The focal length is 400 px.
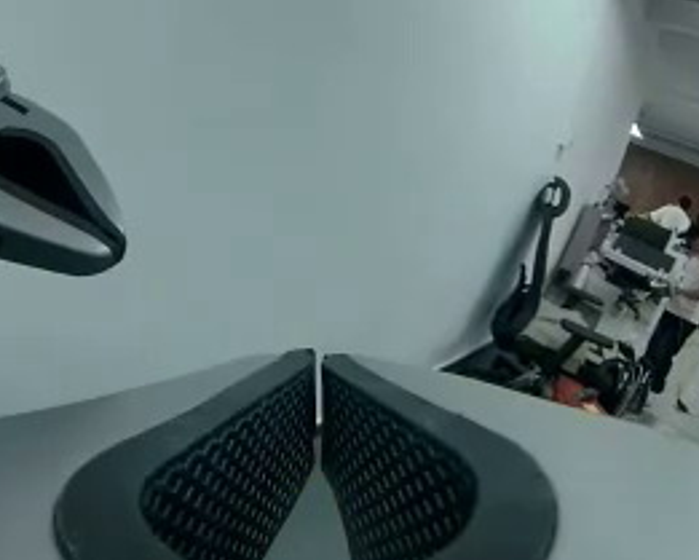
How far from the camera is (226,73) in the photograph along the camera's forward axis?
1.893 ft

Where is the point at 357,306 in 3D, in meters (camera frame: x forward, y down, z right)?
(1.245, 0.081, 0.024)

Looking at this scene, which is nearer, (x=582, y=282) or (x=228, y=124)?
(x=228, y=124)

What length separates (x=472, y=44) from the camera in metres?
0.957

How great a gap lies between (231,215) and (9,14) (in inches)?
19.88

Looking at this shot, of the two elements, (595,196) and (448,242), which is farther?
(595,196)

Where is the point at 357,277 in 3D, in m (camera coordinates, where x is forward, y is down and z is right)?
(1.163, -0.006, 0.023)

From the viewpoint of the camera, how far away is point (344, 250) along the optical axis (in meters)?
1.049

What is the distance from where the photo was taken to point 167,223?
2.195ft

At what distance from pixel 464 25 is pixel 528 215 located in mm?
1222

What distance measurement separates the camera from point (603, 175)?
2.760 metres

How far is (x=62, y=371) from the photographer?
0.689 m

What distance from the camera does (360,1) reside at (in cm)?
65.7

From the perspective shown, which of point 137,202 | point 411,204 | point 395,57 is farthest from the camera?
point 411,204

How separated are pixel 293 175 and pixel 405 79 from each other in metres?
0.360

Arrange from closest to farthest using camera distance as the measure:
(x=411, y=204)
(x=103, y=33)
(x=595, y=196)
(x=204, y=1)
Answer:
(x=103, y=33)
(x=204, y=1)
(x=411, y=204)
(x=595, y=196)

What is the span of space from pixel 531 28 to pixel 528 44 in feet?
0.183

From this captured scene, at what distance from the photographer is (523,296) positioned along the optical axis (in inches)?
75.27

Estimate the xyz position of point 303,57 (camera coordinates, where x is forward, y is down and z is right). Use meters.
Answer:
(0.654, -0.399, -0.081)

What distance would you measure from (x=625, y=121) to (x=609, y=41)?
46.40 inches

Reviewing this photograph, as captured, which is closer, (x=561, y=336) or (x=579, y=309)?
(x=561, y=336)

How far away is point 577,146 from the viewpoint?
1.999 meters

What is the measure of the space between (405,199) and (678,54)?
3.540 metres
